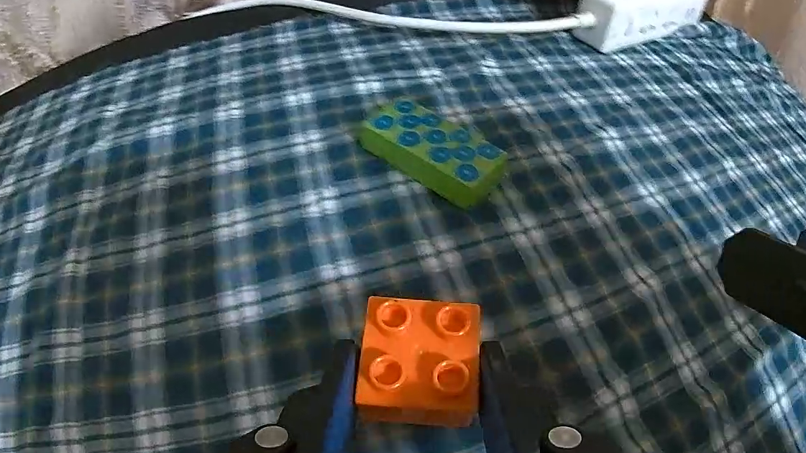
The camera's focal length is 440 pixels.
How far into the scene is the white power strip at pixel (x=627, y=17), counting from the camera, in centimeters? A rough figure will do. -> roughly 26 centimeters
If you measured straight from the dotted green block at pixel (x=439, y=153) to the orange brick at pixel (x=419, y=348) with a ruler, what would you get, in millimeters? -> roughly 94 millimeters
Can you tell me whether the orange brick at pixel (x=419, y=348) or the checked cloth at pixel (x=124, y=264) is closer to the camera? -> the orange brick
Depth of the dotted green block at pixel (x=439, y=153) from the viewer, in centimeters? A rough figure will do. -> roughly 18 centimeters
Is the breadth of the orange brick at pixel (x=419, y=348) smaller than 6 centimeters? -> yes
